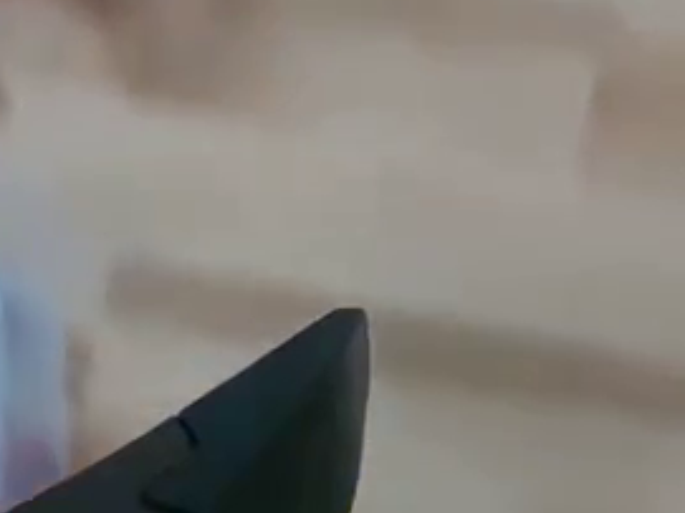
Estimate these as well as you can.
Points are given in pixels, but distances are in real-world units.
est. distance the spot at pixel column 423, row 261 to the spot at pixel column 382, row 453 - 6 cm
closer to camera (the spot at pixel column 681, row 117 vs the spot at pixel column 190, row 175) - The spot at pixel column 681, row 117
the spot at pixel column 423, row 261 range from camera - 24 cm
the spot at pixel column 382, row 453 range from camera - 24 cm
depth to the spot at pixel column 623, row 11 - 22 cm
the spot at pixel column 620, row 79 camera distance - 22 cm
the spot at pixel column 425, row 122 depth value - 24 cm
